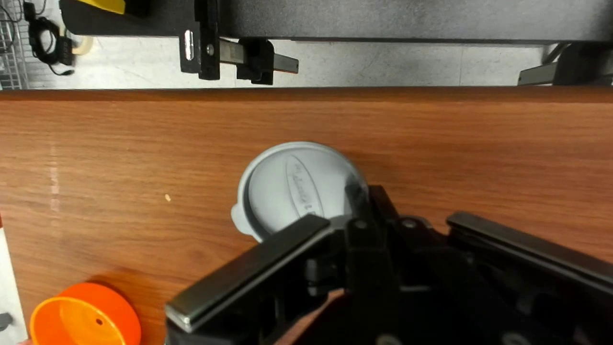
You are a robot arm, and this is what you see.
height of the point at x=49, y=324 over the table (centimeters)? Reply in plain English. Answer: Measured up from the table, the point at x=49, y=324 is at 1.8 cm.
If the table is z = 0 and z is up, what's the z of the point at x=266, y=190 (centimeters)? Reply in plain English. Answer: Measured up from the table, the point at x=266, y=190 is at 4.2 cm.
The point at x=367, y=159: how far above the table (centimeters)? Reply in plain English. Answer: Relative to the table, the height of the point at x=367, y=159 is 0.0 cm.
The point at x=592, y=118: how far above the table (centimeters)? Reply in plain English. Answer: The point at x=592, y=118 is 0.0 cm above the table.
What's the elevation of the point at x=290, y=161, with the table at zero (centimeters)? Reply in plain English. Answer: Relative to the table, the height of the point at x=290, y=161 is 4.3 cm.
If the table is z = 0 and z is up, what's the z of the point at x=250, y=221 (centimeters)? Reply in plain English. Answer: Relative to the table, the height of the point at x=250, y=221 is 4.9 cm.
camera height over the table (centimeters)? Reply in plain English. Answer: The camera is 21.3 cm above the table.
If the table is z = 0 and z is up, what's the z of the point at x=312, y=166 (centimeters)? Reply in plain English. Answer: Measured up from the table, the point at x=312, y=166 is at 4.2 cm.
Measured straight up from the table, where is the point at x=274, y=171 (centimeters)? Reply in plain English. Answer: Relative to the table, the height of the point at x=274, y=171 is 4.3 cm.
